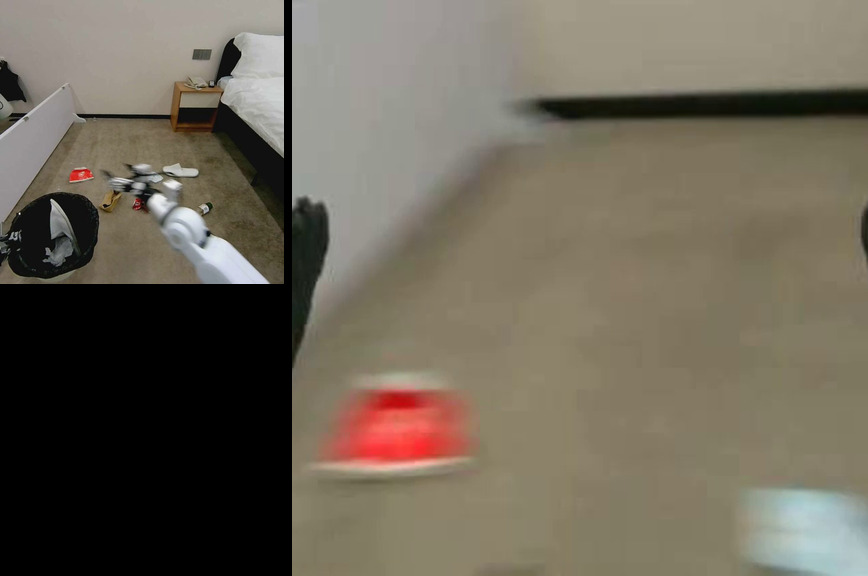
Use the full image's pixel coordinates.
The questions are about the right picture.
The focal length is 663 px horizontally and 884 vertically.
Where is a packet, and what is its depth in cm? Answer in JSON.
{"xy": [397, 426], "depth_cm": 87.9}
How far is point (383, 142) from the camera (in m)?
1.343
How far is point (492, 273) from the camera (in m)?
1.220
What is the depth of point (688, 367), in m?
0.923
